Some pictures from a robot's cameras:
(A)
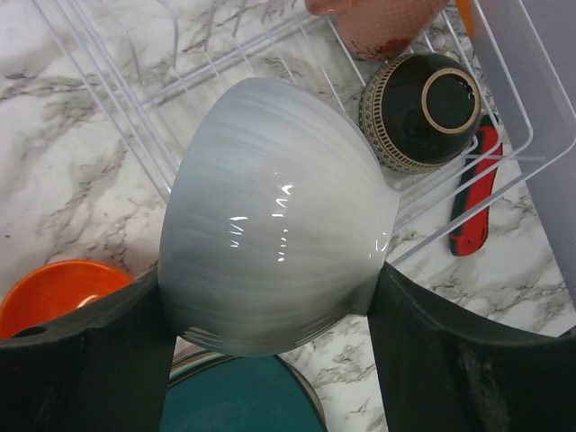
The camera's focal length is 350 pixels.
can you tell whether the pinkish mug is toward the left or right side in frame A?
Right
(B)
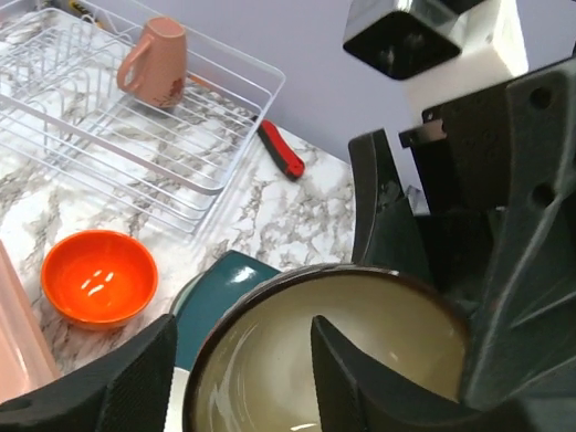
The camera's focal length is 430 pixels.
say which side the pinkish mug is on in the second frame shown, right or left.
Left
